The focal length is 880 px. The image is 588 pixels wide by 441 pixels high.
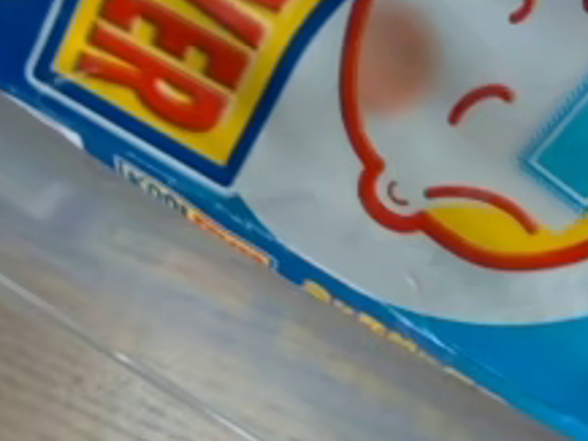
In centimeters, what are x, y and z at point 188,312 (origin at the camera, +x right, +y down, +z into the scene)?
(-2.2, 1.9, 18.3)

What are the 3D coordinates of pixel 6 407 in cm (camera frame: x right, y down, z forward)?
(-6.7, 4.4, 19.9)

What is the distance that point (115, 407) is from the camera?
0.193 meters

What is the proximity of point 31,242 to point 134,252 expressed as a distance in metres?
0.025

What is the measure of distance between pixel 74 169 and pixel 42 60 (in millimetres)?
44

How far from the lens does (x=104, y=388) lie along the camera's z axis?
192 millimetres

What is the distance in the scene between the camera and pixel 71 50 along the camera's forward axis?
141 millimetres

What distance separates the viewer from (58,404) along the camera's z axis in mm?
196

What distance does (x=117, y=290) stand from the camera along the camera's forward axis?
7.33 inches

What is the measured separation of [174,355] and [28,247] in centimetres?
4.0

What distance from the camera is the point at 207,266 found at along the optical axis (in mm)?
181

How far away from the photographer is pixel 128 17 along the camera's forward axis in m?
0.138

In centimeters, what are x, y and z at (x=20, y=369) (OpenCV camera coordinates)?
(-6.3, 3.4, 19.6)

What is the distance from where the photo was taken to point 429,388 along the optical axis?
0.176 meters

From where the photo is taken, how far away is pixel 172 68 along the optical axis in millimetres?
138

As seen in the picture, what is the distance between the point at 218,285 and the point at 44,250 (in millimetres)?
40

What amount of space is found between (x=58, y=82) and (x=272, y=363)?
74 millimetres
